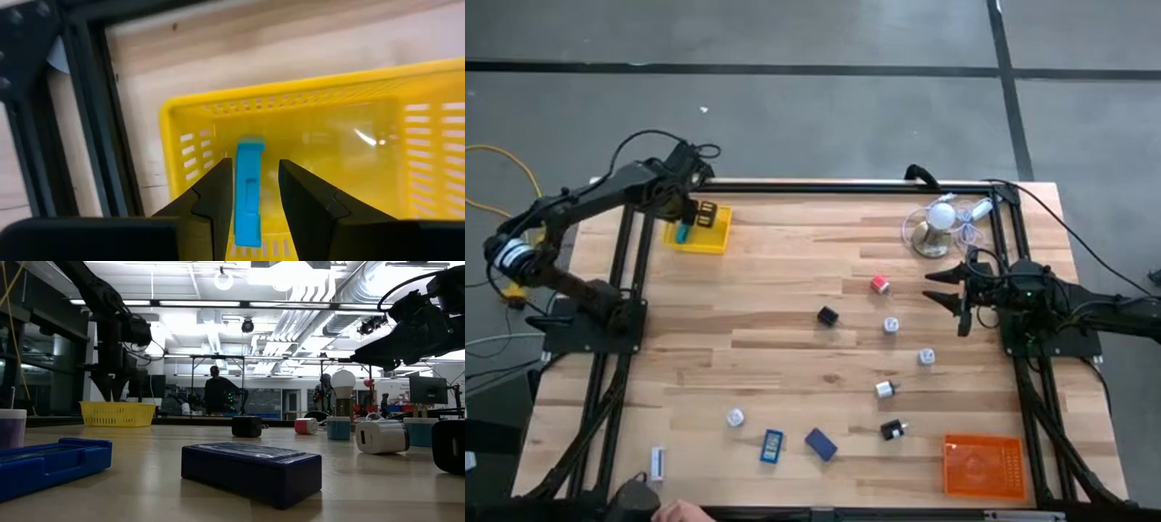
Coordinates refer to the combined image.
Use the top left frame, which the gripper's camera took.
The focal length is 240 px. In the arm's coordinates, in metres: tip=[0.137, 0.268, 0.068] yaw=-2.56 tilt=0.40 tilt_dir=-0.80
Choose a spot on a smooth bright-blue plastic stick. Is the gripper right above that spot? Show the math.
Smooth bright-blue plastic stick: at (247, 190)
Going straight down, the gripper lands at: (255, 168)
Error right in the picture ≈ -0.005 m
Error up in the picture ≈ -0.013 m
Picture right, in the arm's axes = (cos(yaw), sin(yaw)) = (cos(-2.56), sin(-2.56)) = (-0.836, -0.549)
Picture up, in the arm's axes = (-sin(yaw), cos(yaw)) = (0.549, -0.836)
Move = error right × picture right + error up × picture up = -0.005 × (-0.836, -0.549) + (-0.013) × (0.549, -0.836) = (-0.003, 0.014) m
New position = tip + move = (0.137, 0.268) + (-0.003, 0.014) = (0.134, 0.282) m
Length of the move = √((-0.003)² + 0.014²) = 0.014 m
Lined up (within 0.02 m)? 0.014 < 0.02, so yes
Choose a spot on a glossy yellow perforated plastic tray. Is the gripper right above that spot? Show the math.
Glossy yellow perforated plastic tray: at (377, 109)
Going straight down, the gripper lands at: (255, 168)
Error right in the picture ≈ 0.080 m
Error up in the picture ≈ 0.036 m
Picture right, in the arm's axes = (cos(yaw), sin(yaw)) = (cos(-2.56), sin(-2.56)) = (-0.836, -0.549)
Picture up, in the arm's axes = (-sin(yaw), cos(yaw)) = (0.549, -0.836)
Move = error right × picture right + error up × picture up = 0.080 × (-0.836, -0.549) + 0.036 × (0.549, -0.836) = (-0.047, -0.074) m
New position = tip + move = (0.137, 0.268) + (-0.047, -0.074) = (0.090, 0.194) m
Length of the move = √((-0.047)² + (-0.074)²) = 0.088 m
Lined up (within 0.02 m)? 0.088 ≥ 0.02, so no
